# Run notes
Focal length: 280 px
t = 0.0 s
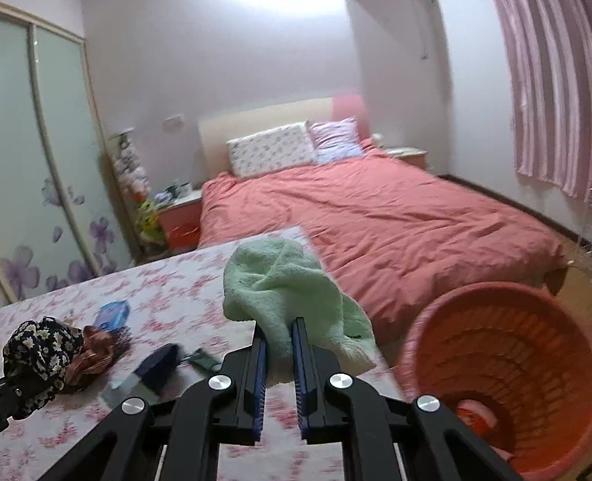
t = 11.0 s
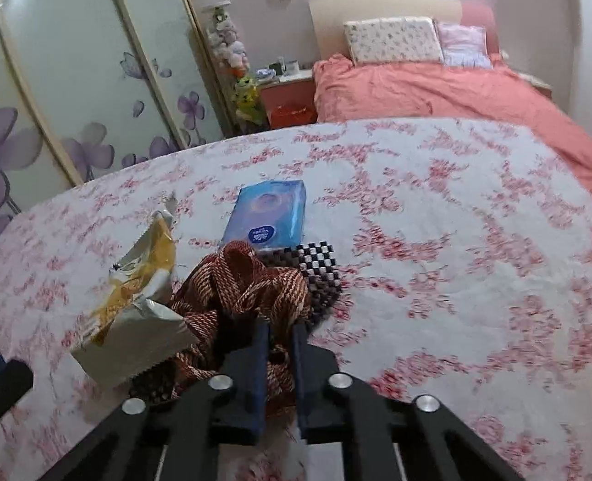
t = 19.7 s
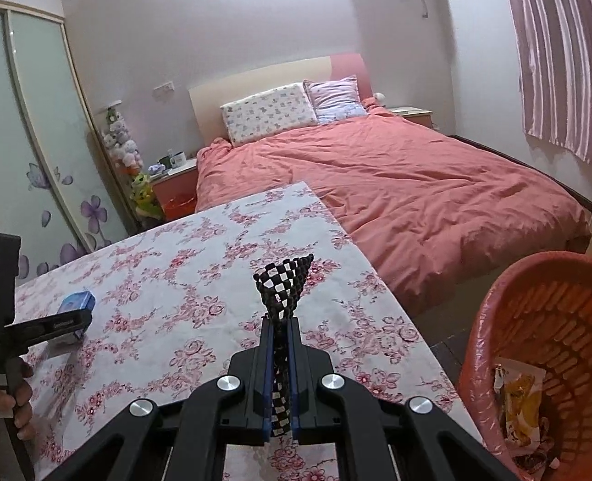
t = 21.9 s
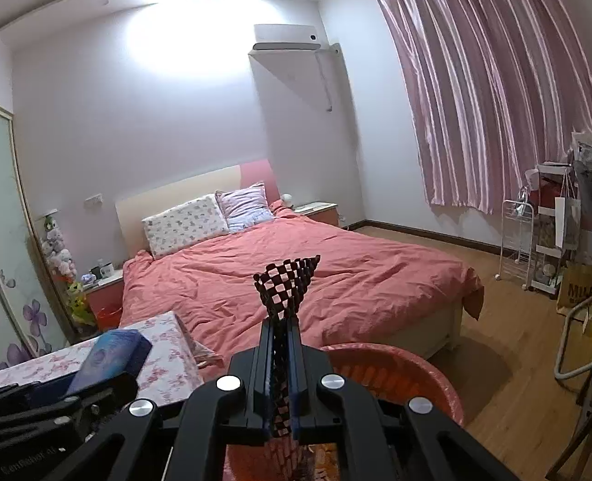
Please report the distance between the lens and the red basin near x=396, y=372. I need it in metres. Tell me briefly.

Maybe 0.332 metres.

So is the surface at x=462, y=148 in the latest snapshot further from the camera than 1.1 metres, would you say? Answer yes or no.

yes

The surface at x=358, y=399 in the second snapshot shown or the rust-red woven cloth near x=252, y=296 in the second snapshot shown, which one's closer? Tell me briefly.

The surface at x=358, y=399 in the second snapshot shown is nearer.

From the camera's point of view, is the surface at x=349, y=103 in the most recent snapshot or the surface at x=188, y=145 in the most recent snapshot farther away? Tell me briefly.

The surface at x=349, y=103 in the most recent snapshot is the more distant one.

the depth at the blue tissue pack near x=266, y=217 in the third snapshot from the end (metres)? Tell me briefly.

That's 0.191 metres.

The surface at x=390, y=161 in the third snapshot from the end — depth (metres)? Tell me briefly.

Roughly 0.252 metres from the viewpoint.

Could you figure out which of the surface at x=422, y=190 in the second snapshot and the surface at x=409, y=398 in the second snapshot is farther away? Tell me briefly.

It would be the surface at x=422, y=190 in the second snapshot.

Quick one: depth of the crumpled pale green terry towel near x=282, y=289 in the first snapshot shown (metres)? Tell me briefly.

Its depth is about 0.111 metres.

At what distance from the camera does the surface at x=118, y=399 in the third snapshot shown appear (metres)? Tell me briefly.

0.166 metres.

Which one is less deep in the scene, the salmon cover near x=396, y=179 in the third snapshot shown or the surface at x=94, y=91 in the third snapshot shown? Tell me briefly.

Pretty sure it's the salmon cover near x=396, y=179 in the third snapshot shown.

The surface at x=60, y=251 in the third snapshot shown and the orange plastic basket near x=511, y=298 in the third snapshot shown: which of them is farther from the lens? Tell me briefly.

The surface at x=60, y=251 in the third snapshot shown is the more distant one.

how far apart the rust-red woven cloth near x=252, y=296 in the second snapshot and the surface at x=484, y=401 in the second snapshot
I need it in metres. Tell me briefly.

That's roughly 0.128 metres.

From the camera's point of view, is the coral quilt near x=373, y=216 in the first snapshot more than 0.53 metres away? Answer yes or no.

yes

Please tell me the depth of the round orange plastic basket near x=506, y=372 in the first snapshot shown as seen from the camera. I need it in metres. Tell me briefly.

0.322 metres from the camera.

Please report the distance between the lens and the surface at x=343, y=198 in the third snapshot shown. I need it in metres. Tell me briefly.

Depth: 0.930 metres.

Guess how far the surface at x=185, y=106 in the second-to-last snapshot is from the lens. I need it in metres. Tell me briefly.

1.972 metres or so.

